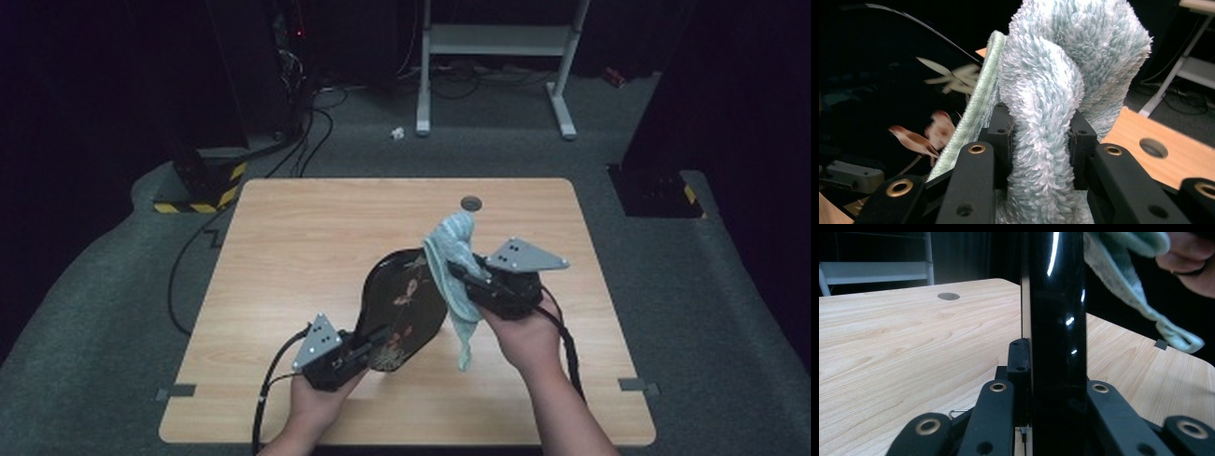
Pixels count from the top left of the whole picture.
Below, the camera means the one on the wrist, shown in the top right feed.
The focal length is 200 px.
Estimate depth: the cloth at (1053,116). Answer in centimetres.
8.1 cm
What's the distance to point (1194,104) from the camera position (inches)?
62.3 in
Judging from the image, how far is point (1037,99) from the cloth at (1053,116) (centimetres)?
0.9 cm
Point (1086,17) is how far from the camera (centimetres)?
8.2 cm
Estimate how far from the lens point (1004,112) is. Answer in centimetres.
8.9 cm
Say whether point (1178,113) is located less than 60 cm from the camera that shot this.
no
